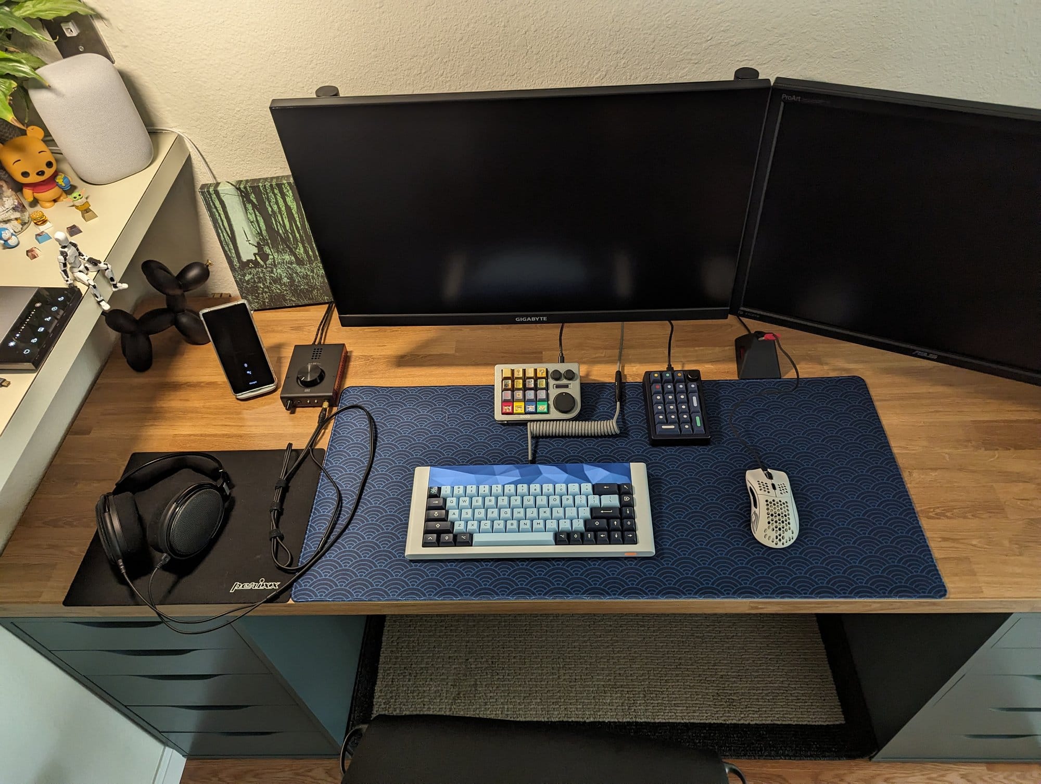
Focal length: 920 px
Query: What is the longest dimension of the black over-ear headphones?
Result: 21 cm
Query: What's your best estimate of how long the blue desk mat is?
Result: 87 cm
Query: What's the biggest dimension of the second monitor @ [525, 200]?
Result: 62 cm
Query: Can you tell how far the mechanical keyboard is from the camera?
Result: 132 cm
Query: how big is the mechanical keyboard lengthwise
Result: 35 cm
